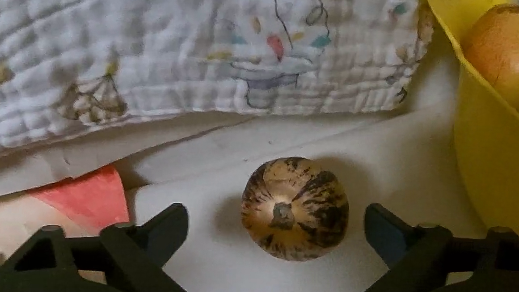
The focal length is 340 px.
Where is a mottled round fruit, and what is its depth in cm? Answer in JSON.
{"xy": [296, 208], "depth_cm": 13.8}
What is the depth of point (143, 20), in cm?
11.5
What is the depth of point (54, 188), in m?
0.181
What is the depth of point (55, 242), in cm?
7.3
